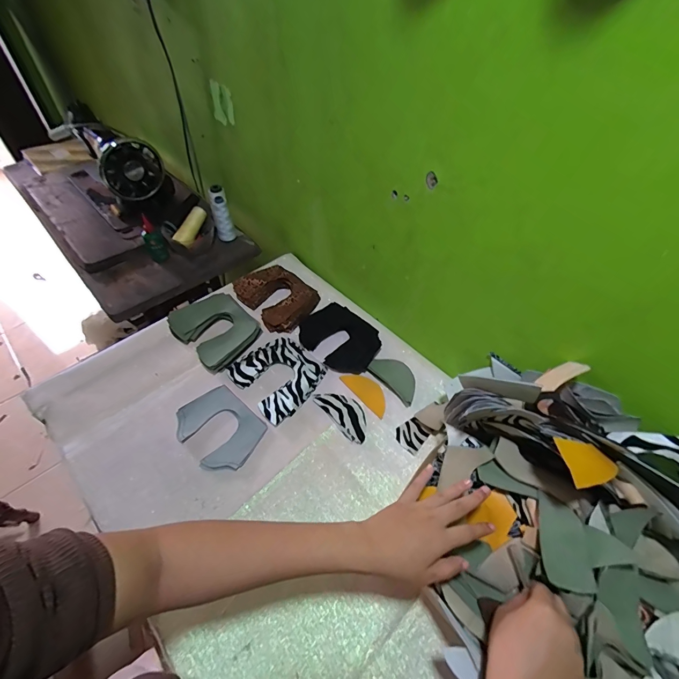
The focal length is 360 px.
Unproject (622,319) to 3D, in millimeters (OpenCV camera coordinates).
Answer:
(336, -24, 431)

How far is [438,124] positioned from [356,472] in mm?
521

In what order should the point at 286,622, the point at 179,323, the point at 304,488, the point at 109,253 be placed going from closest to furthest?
the point at 286,622 → the point at 304,488 → the point at 179,323 → the point at 109,253

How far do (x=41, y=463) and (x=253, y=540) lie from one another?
1.372m

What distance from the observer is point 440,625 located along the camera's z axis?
470mm

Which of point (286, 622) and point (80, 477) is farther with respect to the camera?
point (80, 477)

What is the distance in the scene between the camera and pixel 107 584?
0.836 feet

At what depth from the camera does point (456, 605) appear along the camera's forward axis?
15.89 inches

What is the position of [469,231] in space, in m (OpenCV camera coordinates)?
(0.185, -0.154, 0.517)

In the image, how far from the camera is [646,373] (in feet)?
1.433

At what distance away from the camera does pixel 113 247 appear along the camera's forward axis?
92.2 cm

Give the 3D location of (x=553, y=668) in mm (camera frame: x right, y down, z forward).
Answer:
(181, 279, 308)

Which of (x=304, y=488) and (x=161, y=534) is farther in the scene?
(x=304, y=488)

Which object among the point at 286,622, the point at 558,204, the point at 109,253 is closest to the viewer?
the point at 558,204

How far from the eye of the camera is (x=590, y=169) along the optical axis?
14.95 inches

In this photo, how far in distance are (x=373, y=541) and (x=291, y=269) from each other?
26.28 inches

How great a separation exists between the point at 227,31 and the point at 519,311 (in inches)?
27.84

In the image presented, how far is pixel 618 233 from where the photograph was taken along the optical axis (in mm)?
389

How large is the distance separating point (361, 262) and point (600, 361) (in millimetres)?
435

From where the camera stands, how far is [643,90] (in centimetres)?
31.9

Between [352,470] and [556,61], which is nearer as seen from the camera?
[556,61]

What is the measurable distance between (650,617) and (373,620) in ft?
1.020

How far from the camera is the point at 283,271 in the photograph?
83.7 centimetres
